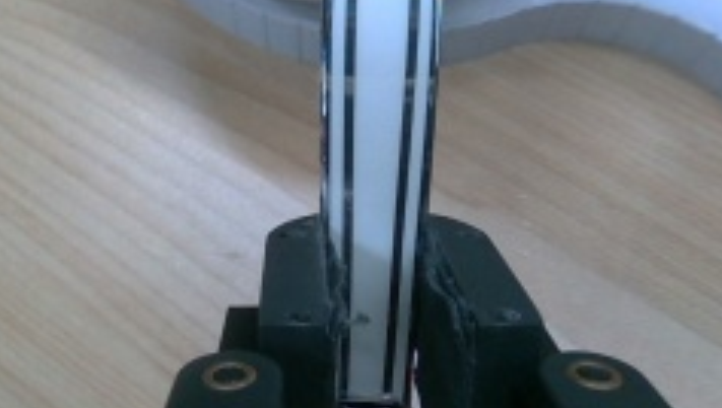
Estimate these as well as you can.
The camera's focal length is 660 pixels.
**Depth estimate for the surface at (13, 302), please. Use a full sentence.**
The surface at (13, 302) is at a depth of 0.160 m.

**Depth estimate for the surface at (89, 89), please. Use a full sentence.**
The surface at (89, 89) is at a depth of 0.186 m.

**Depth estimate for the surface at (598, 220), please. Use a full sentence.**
The surface at (598, 220) is at a depth of 0.174 m.

